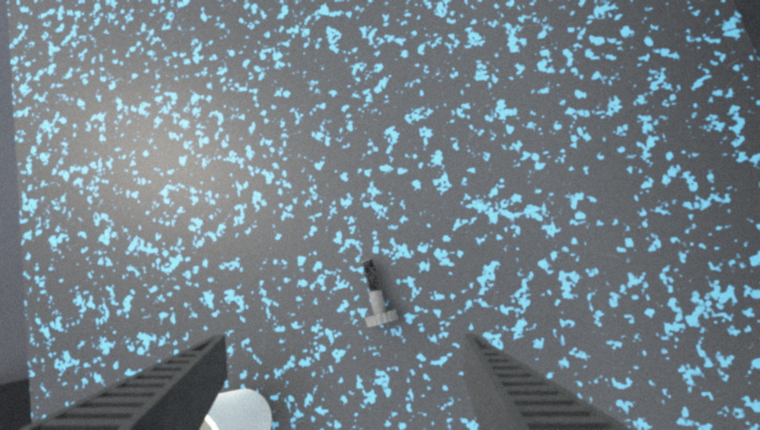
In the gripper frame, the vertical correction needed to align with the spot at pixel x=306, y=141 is 61 mm up.
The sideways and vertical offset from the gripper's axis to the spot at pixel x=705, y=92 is 246 mm to the right and 97 mm up.
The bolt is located 202 mm from the end effector's fingertips.
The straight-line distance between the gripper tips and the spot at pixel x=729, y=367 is 296 mm.
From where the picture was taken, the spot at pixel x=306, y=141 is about 379 mm away.
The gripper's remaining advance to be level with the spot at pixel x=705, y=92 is 209 mm.
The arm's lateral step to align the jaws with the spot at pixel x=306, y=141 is 52 mm to the left.
